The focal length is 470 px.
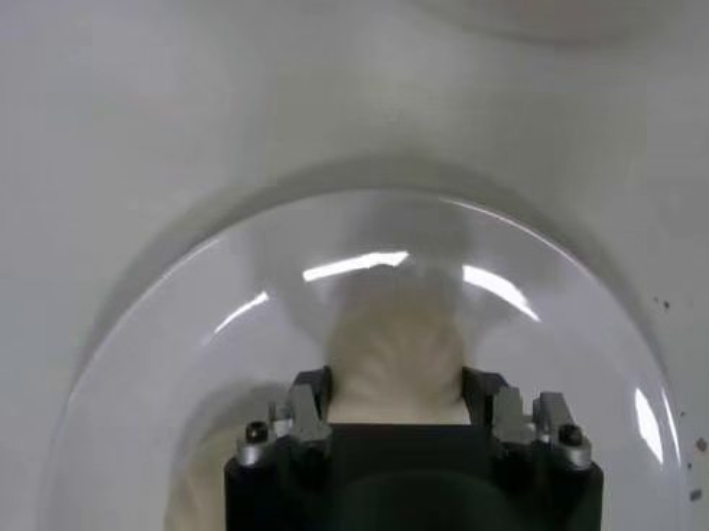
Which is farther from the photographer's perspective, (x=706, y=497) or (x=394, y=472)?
(x=706, y=497)

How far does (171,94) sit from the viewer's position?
0.25 m

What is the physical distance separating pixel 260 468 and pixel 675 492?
0.757ft

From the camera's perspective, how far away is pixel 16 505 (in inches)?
9.70

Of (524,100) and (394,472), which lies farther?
(524,100)

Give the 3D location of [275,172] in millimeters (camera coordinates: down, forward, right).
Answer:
(-49, 250, -41)

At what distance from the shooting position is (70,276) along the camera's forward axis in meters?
0.25

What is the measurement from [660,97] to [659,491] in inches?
8.52

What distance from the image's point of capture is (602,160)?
0.844 ft

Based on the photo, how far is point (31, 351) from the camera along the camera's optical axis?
24.6cm

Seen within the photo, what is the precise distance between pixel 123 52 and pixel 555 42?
0.23 meters

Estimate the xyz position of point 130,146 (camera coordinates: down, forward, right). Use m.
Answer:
(-0.061, 0.247, -0.114)

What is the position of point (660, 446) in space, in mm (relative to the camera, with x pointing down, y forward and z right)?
(95, 239, 161)

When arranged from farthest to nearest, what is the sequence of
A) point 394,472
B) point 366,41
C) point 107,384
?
point 366,41, point 107,384, point 394,472

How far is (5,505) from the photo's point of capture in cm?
24.6

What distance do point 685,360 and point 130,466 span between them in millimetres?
306

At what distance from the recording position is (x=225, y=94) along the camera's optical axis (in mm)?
248

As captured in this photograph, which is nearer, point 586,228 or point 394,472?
point 394,472

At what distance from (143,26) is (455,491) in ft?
0.84

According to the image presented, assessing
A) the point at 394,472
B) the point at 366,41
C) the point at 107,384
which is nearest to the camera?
the point at 394,472

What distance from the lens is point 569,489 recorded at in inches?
5.24

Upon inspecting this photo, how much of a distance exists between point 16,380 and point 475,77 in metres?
0.29

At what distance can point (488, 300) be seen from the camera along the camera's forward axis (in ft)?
0.79
